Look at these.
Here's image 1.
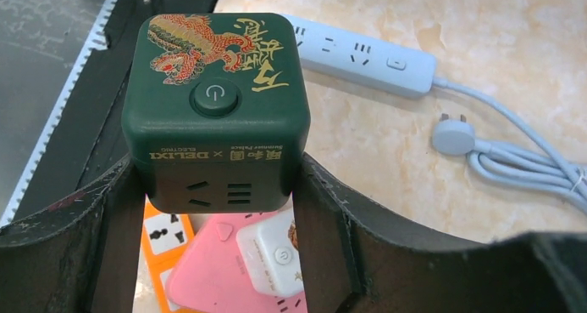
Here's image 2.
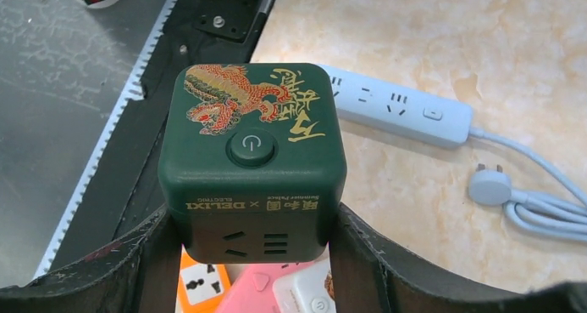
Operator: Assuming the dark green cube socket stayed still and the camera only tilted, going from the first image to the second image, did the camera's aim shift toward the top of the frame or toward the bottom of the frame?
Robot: toward the top of the frame
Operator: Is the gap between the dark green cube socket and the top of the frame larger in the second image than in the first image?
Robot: yes
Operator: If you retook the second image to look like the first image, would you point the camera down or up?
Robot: down
